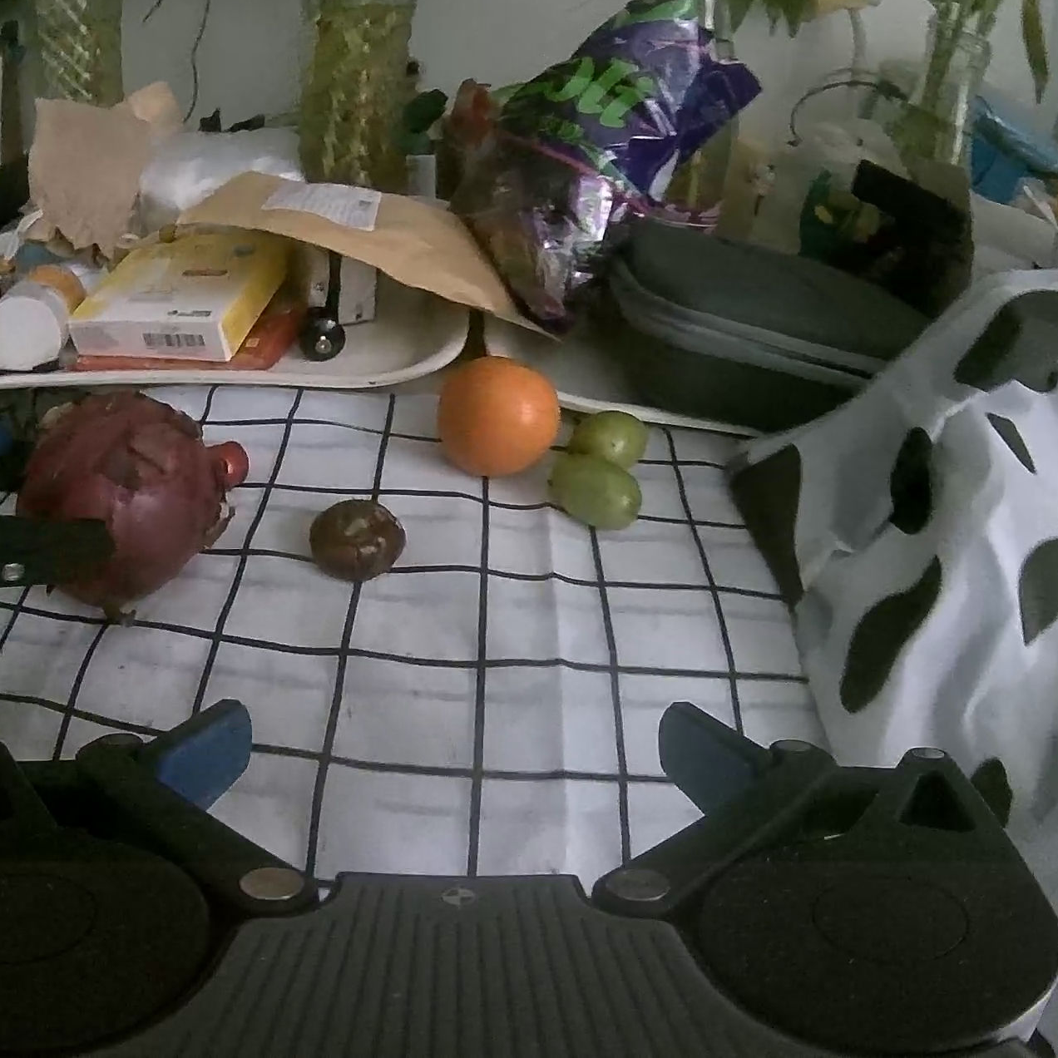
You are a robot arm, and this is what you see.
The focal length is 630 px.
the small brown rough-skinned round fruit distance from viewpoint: 8.7 inches
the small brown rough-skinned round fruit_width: 1.4 inches
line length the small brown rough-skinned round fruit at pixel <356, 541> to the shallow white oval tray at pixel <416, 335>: 6.5 inches
